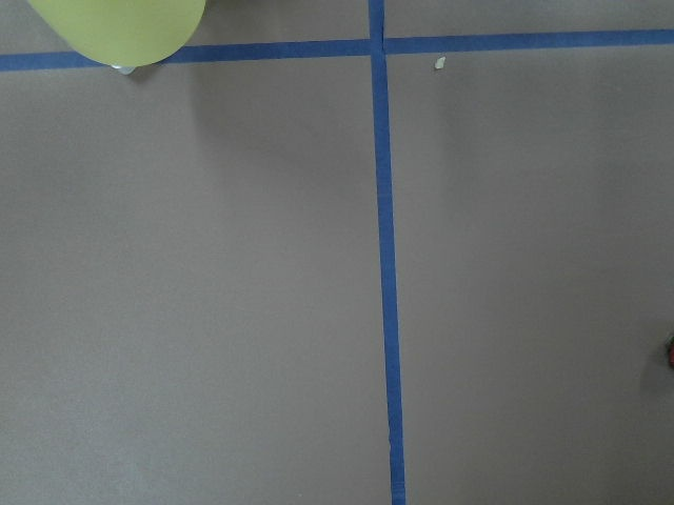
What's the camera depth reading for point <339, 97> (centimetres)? roughly 30.9 centimetres
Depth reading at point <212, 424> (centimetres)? roughly 32.7 centimetres
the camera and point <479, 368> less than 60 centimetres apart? yes
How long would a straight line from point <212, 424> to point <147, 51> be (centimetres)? roughly 23.1 centimetres
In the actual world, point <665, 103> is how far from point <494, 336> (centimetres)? roughly 19.1 centimetres
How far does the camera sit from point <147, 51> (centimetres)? roughly 22.1 centimetres
